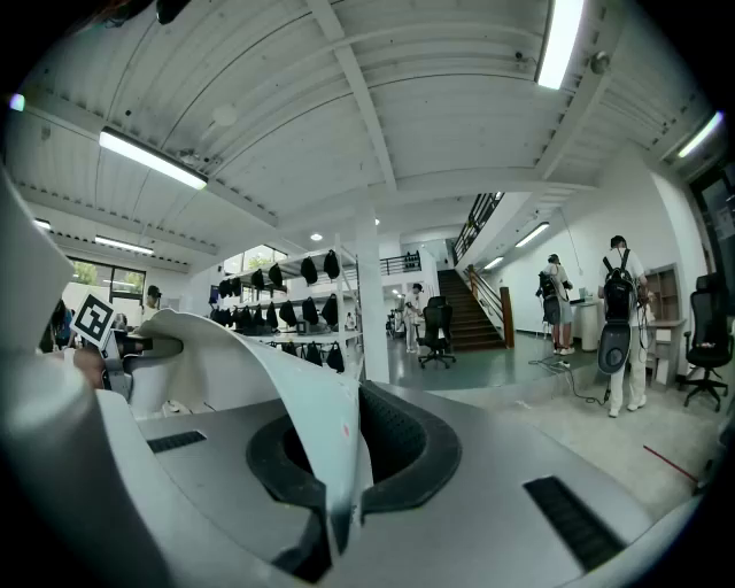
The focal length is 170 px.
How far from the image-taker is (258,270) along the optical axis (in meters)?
1.828

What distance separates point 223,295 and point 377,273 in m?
2.125

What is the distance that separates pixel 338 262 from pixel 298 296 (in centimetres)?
53.4

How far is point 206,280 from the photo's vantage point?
4132 mm

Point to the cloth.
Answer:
[311, 415]

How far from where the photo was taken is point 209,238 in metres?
2.641

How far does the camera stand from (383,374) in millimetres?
1801

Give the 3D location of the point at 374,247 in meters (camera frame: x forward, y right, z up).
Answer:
(1.984, 0.118, 0.571)

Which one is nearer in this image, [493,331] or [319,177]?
[319,177]

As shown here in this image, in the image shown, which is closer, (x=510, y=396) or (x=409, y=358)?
(x=510, y=396)

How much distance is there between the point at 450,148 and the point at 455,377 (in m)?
2.768

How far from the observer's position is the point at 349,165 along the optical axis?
1715 mm

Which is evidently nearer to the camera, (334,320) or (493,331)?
(334,320)

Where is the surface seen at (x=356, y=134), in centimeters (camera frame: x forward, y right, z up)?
(131.7, -7.9, 155.1)

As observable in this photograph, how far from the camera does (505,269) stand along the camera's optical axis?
4374 millimetres

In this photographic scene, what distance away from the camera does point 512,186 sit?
1.575 m

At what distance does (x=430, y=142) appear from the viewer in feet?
4.551

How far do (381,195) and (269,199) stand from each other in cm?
154.1
